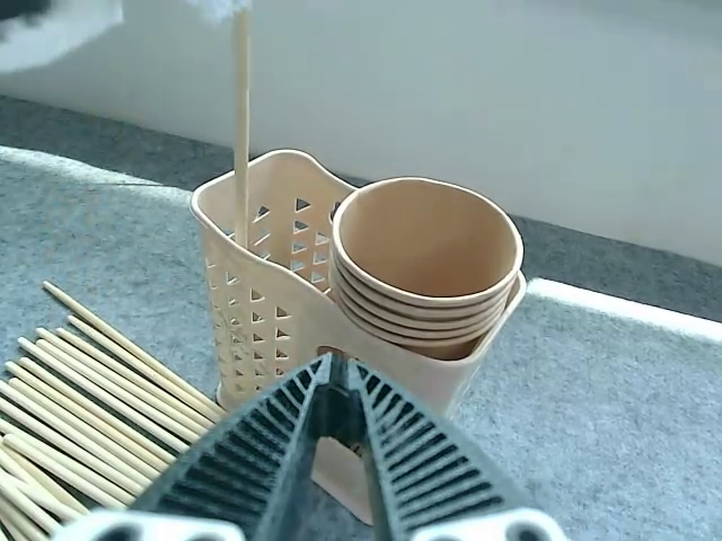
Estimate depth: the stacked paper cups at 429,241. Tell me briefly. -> 9.2 inches from the camera.
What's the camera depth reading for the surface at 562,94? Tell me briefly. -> I'd estimate 18.0 inches.
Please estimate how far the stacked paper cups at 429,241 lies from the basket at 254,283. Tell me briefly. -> They're about 3.2 inches apart.
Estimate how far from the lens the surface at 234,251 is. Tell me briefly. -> Roughly 8.6 inches.
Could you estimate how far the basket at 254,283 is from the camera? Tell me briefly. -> Maybe 8.9 inches.
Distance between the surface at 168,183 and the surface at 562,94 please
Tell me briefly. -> About 14.8 inches, straight-line.
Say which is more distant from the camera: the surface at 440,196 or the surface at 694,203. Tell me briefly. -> I'd go with the surface at 694,203.
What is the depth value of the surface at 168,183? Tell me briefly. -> 19.3 inches from the camera.
